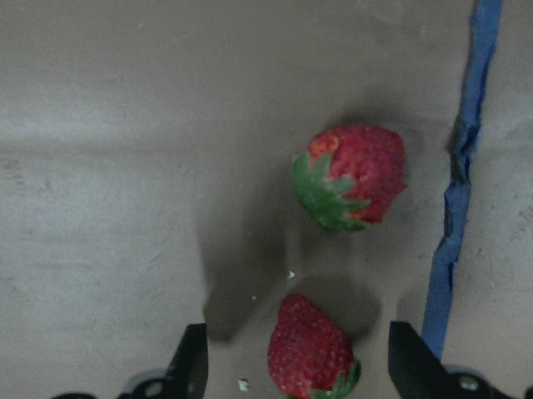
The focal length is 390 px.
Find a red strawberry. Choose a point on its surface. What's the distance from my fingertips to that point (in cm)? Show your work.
Where the fingertips would meet: at (297, 341), depth ≈ 16.0 cm
Red strawberry: at (348, 174), depth ≈ 10.5 cm
Ahead = object depth - fingertip depth = 10.5 - 16.0 = -5.5 cm
Right of the fingertips ≈ 1.0 cm
Down from the fingertips ≈ -6.6 cm
Distance = sqrt(ahead^2 + right^2 + down^2) = sqrt((-5.5)^2 + 1.0^2 + (-6.6)^2) = 8.6 cm
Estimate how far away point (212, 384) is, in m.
0.12
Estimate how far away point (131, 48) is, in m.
0.12
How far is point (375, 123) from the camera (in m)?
0.13
